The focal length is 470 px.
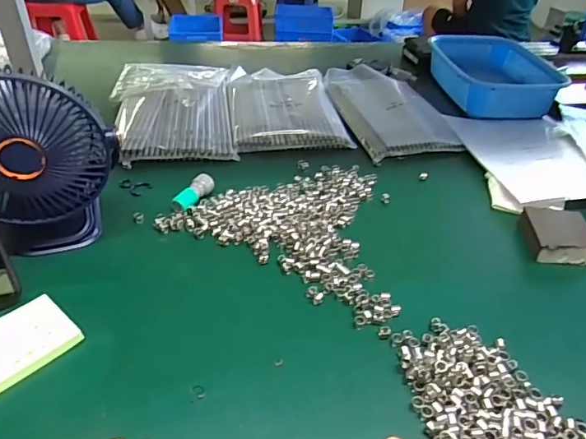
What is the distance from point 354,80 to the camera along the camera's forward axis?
91.2 centimetres

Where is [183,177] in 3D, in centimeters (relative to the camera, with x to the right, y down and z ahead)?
(-14.8, -5.6, 64.4)

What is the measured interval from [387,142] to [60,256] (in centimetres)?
47.0

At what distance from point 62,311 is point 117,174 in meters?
0.250

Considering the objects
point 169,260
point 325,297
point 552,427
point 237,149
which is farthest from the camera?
point 237,149

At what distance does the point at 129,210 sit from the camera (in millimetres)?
584

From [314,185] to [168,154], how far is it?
21.7 centimetres

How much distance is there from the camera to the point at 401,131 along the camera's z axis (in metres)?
0.748

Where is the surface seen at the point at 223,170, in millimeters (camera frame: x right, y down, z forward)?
(-96, -69, 663)

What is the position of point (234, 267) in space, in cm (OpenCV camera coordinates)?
(-6.2, 5.2, 51.2)

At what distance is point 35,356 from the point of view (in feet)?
1.325

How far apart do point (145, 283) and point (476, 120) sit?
2.270 ft

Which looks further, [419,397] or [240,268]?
[240,268]

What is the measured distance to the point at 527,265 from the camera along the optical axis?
0.526m

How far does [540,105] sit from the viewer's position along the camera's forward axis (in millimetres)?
855

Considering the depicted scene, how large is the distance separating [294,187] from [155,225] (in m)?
0.185

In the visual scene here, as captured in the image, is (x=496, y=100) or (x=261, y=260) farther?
(x=496, y=100)

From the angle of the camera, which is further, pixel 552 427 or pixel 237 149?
pixel 237 149

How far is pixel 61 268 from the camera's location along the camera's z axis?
0.499m

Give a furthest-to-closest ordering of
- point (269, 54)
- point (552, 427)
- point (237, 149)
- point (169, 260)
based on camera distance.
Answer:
1. point (269, 54)
2. point (237, 149)
3. point (169, 260)
4. point (552, 427)

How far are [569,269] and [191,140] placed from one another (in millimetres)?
533

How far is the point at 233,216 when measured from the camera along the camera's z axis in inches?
22.42

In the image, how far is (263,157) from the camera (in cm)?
69.6
